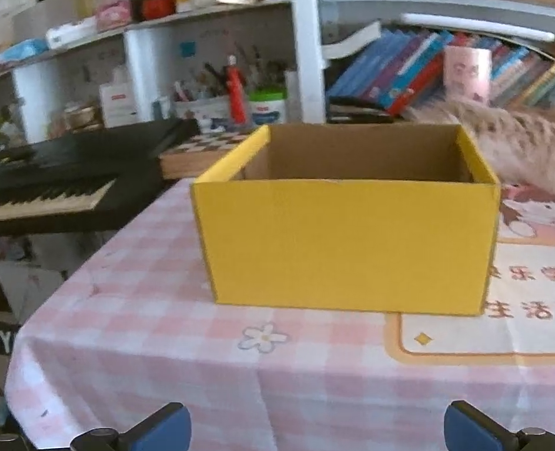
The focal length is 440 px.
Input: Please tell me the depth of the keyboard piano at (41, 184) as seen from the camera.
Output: Close to 803 millimetres.
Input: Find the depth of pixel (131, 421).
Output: Around 388 millimetres.
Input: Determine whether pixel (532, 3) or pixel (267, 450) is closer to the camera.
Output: The closer one is pixel (267, 450).
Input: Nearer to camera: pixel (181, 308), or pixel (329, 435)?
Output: Pixel (329, 435) is in front.
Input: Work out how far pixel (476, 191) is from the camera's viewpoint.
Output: That's 286 millimetres.
